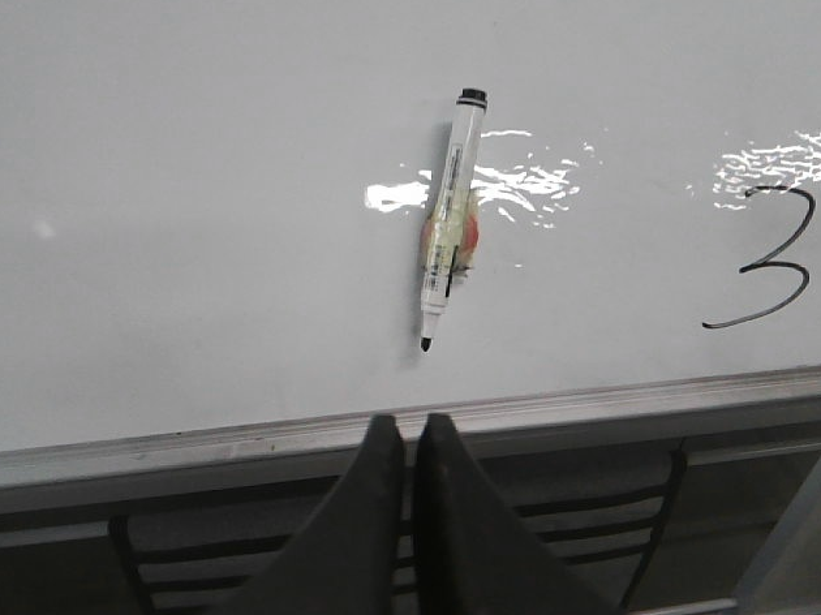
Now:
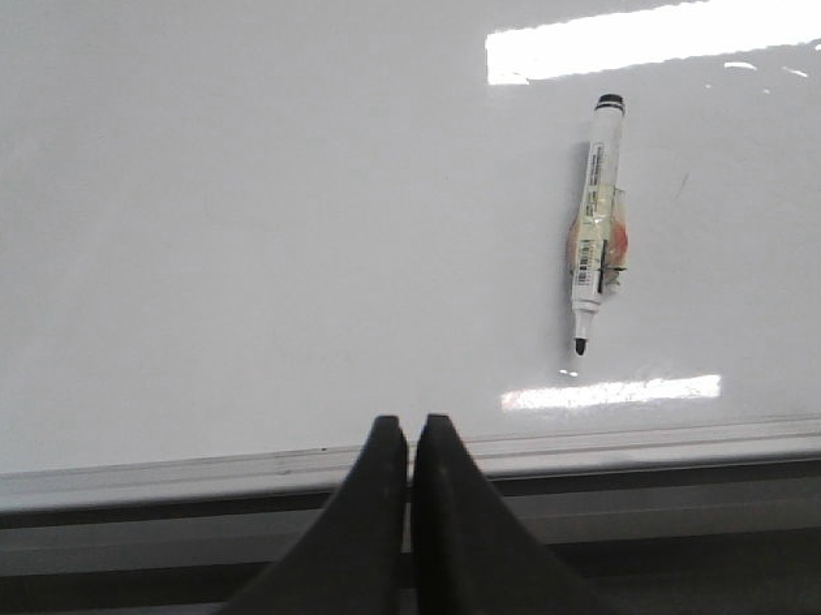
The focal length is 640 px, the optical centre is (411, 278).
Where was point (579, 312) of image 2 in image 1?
[427, 314]
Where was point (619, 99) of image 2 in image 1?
[482, 95]
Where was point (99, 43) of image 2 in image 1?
out of view
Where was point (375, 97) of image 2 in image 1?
[214, 48]
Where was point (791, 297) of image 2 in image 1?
[614, 287]
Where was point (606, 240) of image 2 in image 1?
[457, 245]
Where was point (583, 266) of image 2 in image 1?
[434, 271]
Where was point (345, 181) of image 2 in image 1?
[185, 155]
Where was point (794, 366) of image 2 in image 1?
[606, 347]
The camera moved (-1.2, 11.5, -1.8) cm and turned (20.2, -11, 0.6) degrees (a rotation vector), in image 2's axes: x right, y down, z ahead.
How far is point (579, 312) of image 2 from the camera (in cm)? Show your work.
Match in image 1: (427, 314)
Lens distortion: small
With the camera's turn undone = (427, 314) rotated by (-20.2, 11, -0.6) degrees = (562, 559)
Shift in y = 559 − 312 = 247 px
Pixels from centre = 559 − 278 = 281 px
Depth = (focal length × move down − pixels from centre × move ahead) ÷ shift = (640 × 11.5 − 281 × (-1.8)) ÷ 247 = (7360 − (-505.8)) ÷ 247 = 7865.8 ÷ 247 = 31.8 cm
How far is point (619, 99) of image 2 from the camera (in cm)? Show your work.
Match in image 1: (482, 95)
Lens distortion: small
With the camera's turn undone = (482, 95) rotated by (-20.2, 11, -0.6) degrees = (606, 322)
Shift in y = 322 − 99 = 223 px
Pixels from centre = 322 − 278 = 44 px
Depth = (focal length × move down − pixels from centre × move ahead) ÷ shift = (640 × 11.5 − 44 × (-1.8)) ÷ 223 = (7360 − (-79.2)) ÷ 223 = 7439.2 ÷ 223 = 33.4 cm
